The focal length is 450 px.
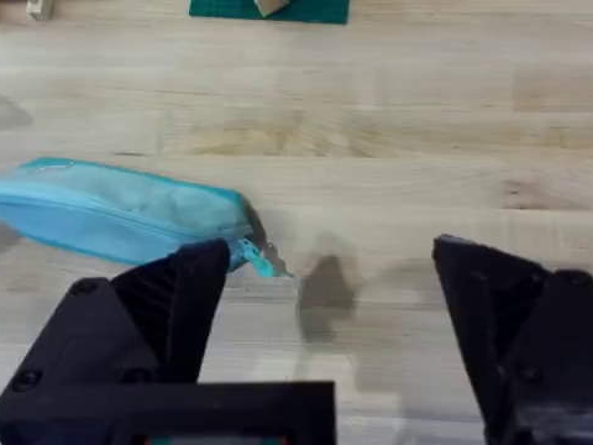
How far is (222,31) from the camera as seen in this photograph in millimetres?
455

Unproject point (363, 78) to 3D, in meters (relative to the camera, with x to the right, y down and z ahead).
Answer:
(0.064, -0.137, 0.425)

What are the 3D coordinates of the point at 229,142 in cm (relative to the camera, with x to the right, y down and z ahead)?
(-6.3, -7.6, 43.5)

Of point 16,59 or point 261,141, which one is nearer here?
point 261,141

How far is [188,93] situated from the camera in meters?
0.45

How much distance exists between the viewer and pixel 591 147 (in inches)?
15.06

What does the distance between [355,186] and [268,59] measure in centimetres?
15.3

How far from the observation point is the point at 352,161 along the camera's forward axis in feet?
1.36

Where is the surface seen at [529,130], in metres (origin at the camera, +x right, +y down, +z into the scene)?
(0.210, -0.083, 0.393)

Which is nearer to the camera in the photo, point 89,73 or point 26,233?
point 26,233

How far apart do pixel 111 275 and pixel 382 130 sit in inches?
11.20

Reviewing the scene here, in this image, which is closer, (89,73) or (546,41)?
(546,41)

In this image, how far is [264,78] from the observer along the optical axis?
440 mm

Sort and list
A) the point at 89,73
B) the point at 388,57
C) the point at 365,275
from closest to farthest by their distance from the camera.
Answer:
1. the point at 365,275
2. the point at 388,57
3. the point at 89,73

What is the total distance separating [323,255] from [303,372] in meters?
0.10

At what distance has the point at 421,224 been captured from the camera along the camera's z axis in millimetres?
395

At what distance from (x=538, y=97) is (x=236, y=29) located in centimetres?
29.6

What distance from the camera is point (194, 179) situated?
0.43 metres

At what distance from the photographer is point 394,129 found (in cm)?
41.2

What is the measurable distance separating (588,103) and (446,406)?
11.65 inches

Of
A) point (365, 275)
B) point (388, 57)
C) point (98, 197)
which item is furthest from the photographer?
point (388, 57)

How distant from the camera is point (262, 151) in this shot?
42.8cm

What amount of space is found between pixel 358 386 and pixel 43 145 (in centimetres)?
38.0
